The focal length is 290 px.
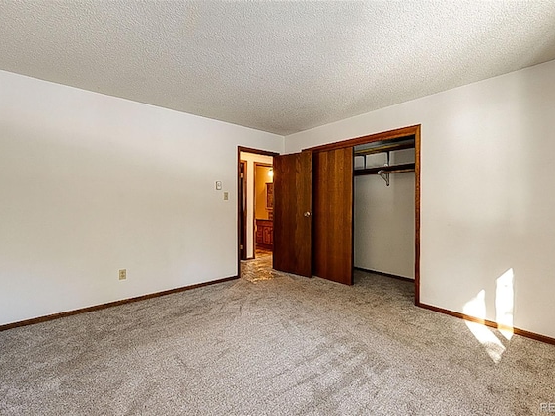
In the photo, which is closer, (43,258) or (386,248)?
(43,258)

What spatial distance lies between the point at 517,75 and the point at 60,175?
438cm

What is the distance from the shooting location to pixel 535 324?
2.33 meters

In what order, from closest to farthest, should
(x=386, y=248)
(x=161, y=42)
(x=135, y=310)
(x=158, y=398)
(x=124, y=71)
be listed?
1. (x=158, y=398)
2. (x=161, y=42)
3. (x=124, y=71)
4. (x=135, y=310)
5. (x=386, y=248)

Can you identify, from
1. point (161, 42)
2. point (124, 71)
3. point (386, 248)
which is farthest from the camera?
point (386, 248)

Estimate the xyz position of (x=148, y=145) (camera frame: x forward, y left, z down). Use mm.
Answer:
(3515, 1547, -755)

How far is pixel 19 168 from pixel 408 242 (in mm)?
4726

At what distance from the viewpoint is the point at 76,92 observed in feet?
9.89

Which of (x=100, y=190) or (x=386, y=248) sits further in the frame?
(x=386, y=248)

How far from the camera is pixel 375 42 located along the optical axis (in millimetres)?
2058

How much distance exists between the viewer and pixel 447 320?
8.99 ft

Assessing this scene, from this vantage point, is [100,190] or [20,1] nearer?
[20,1]

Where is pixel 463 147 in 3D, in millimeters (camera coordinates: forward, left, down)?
(2805, -1881, -611)

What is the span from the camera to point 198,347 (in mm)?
2280

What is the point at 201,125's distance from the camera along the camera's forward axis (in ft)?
13.1

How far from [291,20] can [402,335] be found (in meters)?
2.58

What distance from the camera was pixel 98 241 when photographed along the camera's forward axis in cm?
315

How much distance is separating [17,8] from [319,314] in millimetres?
3247

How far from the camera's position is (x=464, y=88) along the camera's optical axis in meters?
2.79

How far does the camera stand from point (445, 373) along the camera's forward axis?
6.08ft

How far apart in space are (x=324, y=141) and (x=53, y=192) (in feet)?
11.0

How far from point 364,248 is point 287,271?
142cm

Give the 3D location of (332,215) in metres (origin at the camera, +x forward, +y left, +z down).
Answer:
(4.18, -0.82, 0.11)
